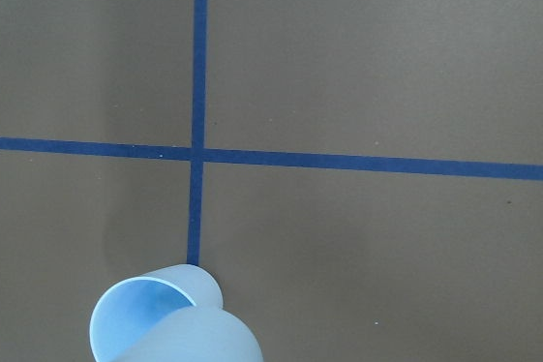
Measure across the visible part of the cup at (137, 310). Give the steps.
Actual span: about 9.4 cm
Opposite edges: (89, 335), (209, 274)
Span in the image = sqrt((209 - 89)^2 + (335 - 274)^2) = 135 px
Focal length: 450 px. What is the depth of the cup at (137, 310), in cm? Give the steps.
Distance = focal length * actual span / span in the image = 450 * 9.4 / 135 = 31.3 cm
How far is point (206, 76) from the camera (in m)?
0.328
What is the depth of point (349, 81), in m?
0.309
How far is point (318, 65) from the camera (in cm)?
31.2
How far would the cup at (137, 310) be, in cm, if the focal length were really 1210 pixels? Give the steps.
Distance = focal length * actual span / span in the image = 1210 * 9.4 / 135 = 84.3 cm
